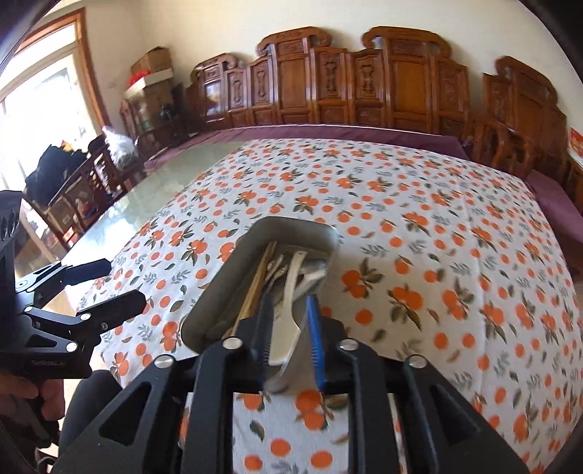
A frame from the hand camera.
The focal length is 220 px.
Query: Which is at a greater distance from the camera, pixel x=172, y=292 or pixel x=309, y=305?
Result: Pixel x=172, y=292 is deeper.
Query: the depth at pixel x=269, y=183?
Result: Around 50.4 cm.
Query: What is the true 3D distance from pixel x=157, y=296 to pixel x=172, y=292?
Result: 3.1 cm
Query: whats closer to the camera pixel x=117, y=249 or pixel x=123, y=375
Result: Looks like pixel x=123, y=375.
Query: how far away is pixel x=157, y=296 from the camera in this shot
Result: Estimated at 31.3 cm.
